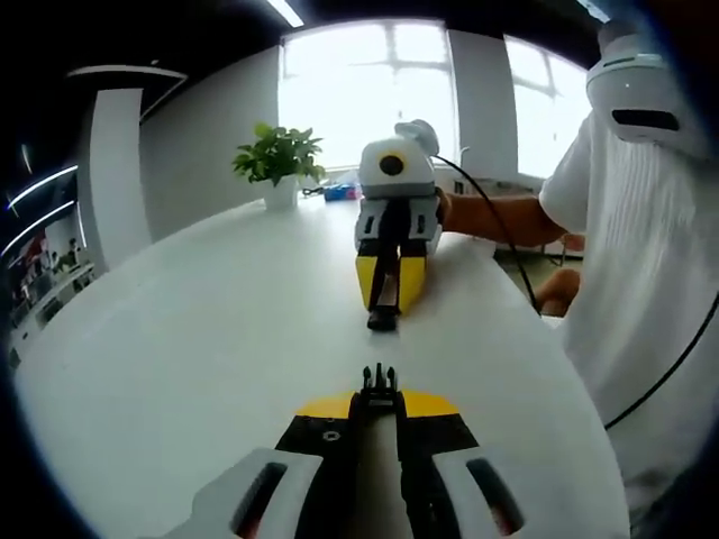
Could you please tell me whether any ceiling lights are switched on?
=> Yes, some ceiling lights are switched on.
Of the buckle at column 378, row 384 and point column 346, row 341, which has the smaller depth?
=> Checking the buckle at column 378, row 384 against point column 346, row 341, the one with less depth is the buckle at column 378, row 384.
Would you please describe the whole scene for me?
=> Two grippers with yellow and black jaws face each other over a white table, each holding a small black piece. A person in a white top stands on the right with an arm reaching to the farther gripper. Behind them are a leafy green plant in a white pot and bright windows.
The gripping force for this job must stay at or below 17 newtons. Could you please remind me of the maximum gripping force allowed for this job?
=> The maximum gripping force allowed is 17 newtons.
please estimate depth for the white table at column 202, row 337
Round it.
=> The distance between the camera and the white table at column 202, row 337 comes out to 0.18 m.
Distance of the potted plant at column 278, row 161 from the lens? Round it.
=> From the viewpoint of this photo, the potted plant at column 278, row 161 is 0.70 m away.
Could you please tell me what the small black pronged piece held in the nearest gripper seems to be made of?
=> It seems to be made of black plastic.
